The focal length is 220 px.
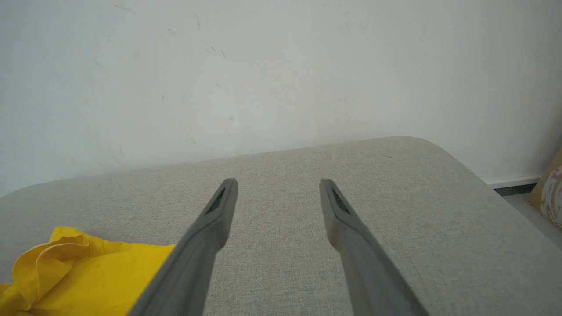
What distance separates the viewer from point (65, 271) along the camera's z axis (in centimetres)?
24.6

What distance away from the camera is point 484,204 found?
0.278 metres

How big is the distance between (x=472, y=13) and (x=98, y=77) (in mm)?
850

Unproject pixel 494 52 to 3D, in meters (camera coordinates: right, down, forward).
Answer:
(0.476, -0.274, 0.461)

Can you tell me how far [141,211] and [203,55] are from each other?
0.359 m

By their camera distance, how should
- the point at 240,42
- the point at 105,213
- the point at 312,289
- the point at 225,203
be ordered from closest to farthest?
the point at 225,203
the point at 312,289
the point at 105,213
the point at 240,42

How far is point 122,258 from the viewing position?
26.1cm

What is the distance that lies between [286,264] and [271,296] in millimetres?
36

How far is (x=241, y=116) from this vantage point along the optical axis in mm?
557

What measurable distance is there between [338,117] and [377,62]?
0.146m

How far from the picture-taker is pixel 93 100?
0.540 metres

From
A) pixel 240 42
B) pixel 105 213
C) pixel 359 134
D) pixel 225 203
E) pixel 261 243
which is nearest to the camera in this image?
pixel 225 203

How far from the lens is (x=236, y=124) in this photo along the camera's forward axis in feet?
1.869

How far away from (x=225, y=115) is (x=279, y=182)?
0.955 ft

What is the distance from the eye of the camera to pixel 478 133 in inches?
22.16

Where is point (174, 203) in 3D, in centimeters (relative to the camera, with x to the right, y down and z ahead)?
(-17.7, 4.7, 35.8)

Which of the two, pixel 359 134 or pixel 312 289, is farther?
pixel 359 134

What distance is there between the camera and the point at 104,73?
19.87 inches

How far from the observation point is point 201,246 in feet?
0.240

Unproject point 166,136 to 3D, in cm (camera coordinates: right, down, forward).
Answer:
(-31.8, -10.5, 59.3)

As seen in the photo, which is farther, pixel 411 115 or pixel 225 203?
pixel 411 115

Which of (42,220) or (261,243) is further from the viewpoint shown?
(42,220)

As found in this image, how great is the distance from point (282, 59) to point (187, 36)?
212 millimetres
